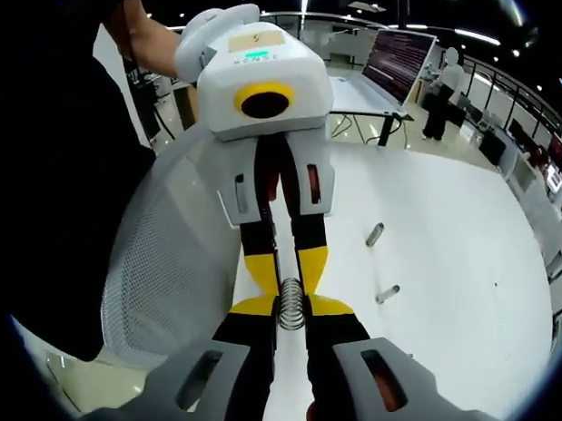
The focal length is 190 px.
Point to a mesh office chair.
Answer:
(172, 264)

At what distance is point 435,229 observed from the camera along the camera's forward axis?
32.5cm

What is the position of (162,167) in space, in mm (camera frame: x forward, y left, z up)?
(253, 185, 67)

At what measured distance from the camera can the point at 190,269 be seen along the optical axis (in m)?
0.28

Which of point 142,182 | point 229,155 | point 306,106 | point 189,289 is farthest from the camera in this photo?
point 189,289

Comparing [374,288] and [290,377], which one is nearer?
[290,377]

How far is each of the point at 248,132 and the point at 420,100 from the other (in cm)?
517.1

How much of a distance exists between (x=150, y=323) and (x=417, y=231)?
1.542 ft

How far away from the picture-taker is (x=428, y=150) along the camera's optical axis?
6.240 feet

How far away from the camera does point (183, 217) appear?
294 mm

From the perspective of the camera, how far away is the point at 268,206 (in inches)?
5.72

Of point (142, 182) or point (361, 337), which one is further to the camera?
point (142, 182)

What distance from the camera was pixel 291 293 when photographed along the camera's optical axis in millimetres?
123

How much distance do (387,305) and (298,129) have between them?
28.5cm

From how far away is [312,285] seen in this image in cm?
13.0

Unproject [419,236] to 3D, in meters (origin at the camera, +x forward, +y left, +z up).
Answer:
(0.318, -0.282, -0.052)

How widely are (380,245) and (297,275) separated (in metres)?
0.16

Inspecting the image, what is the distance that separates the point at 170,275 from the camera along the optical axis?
0.23 m
